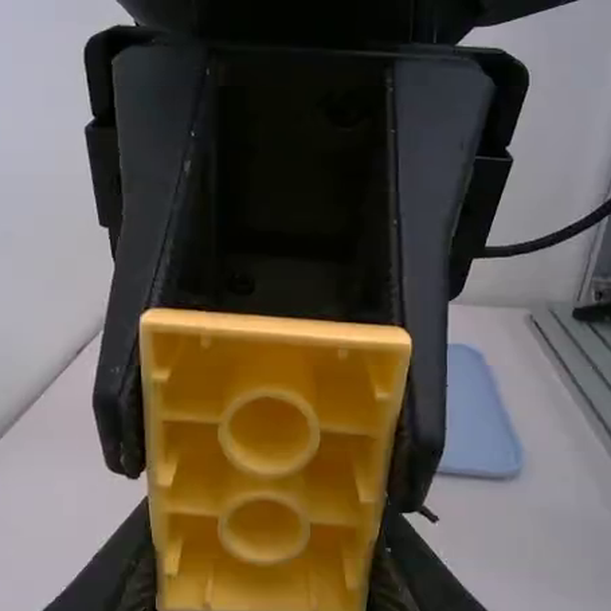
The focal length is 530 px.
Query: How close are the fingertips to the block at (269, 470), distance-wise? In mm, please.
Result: 28
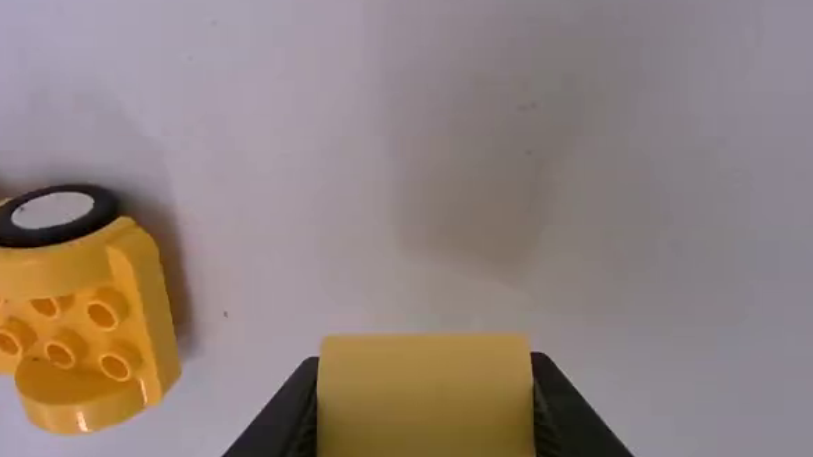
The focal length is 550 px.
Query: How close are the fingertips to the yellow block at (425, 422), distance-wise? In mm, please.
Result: 19
